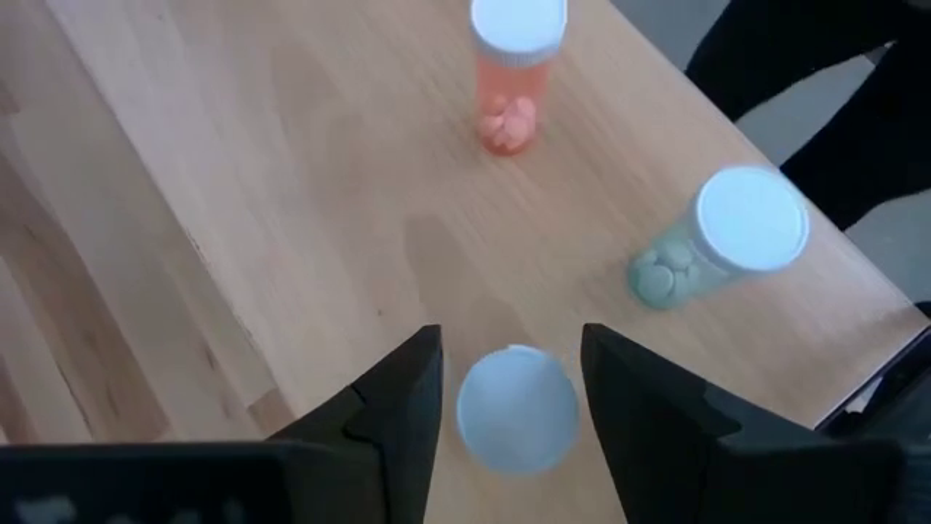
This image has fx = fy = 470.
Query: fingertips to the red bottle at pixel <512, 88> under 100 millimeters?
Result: yes
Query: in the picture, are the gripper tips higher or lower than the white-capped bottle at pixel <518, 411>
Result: The gripper tips are higher in the picture.
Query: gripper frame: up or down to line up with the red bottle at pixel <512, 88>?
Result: It's up in the gripper's frame.
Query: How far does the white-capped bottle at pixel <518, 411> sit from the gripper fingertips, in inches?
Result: My estimate: 0.6 inches.
